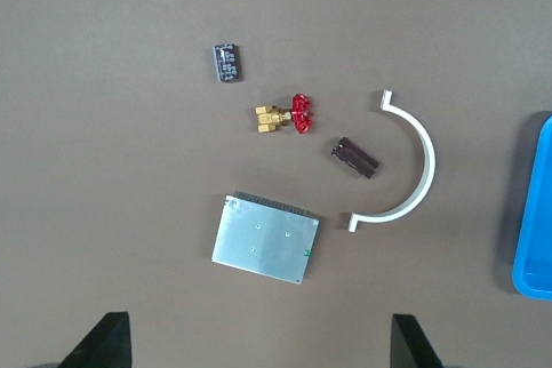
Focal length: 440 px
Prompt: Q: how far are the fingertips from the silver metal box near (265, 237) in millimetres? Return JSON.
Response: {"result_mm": 444}

